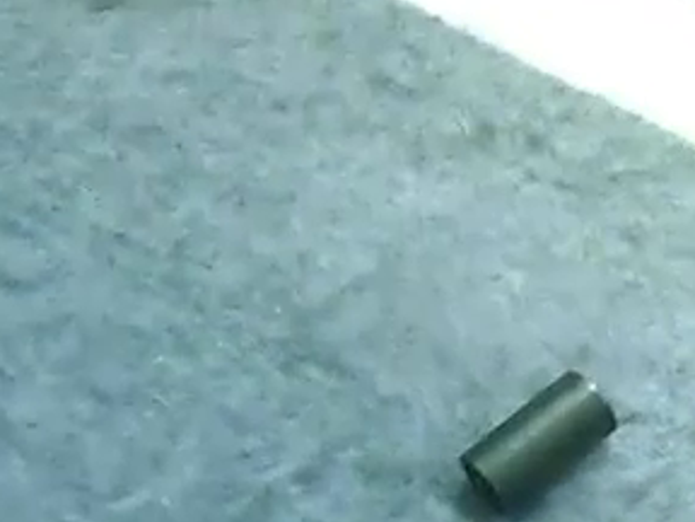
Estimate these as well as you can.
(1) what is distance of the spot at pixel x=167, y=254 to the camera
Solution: about 29.1 cm
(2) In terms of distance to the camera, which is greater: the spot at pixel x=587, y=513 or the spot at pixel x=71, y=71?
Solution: the spot at pixel x=71, y=71
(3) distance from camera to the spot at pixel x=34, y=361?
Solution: about 28.1 cm
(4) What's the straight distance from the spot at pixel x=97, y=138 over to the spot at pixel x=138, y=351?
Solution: about 6.6 cm
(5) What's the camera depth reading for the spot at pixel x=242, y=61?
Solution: about 32.0 cm
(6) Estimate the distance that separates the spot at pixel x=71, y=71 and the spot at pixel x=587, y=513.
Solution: about 18.9 cm
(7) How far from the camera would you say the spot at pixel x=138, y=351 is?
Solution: about 27.8 cm
